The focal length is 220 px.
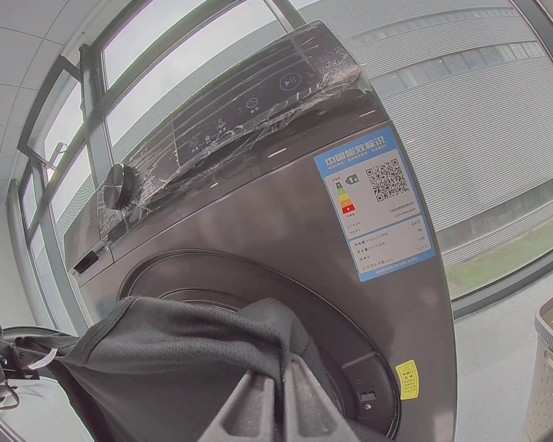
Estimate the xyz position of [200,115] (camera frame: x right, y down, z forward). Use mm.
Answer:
(-74, -105, 196)

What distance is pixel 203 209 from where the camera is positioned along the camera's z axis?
20.5 cm

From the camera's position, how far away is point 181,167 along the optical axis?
0.656 ft

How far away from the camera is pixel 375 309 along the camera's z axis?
16.4 cm

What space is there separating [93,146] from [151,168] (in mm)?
1630

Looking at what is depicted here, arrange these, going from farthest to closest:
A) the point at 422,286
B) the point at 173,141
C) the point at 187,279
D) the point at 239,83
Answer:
1. the point at 187,279
2. the point at 173,141
3. the point at 239,83
4. the point at 422,286

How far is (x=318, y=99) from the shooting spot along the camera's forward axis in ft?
0.51

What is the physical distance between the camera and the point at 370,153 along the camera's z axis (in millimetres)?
157

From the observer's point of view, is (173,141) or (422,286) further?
(173,141)

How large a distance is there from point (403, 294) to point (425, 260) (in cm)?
3.3

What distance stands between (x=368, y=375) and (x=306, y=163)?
213mm

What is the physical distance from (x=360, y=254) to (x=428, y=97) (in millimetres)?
938

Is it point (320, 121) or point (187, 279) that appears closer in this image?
point (320, 121)

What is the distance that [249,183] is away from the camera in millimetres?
188

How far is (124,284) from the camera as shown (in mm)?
269

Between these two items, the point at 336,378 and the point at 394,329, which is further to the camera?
the point at 336,378

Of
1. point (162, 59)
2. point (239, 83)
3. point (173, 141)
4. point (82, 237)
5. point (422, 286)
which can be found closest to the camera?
point (422, 286)

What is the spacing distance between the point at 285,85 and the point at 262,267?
162 mm

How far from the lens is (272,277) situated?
7.84 inches

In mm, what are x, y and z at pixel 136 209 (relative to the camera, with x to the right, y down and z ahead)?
(-166, -16, 229)

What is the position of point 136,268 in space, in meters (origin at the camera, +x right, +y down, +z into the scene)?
(-0.189, 0.061, 0.254)

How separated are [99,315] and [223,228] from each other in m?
0.36

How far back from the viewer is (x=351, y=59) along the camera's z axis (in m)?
0.14
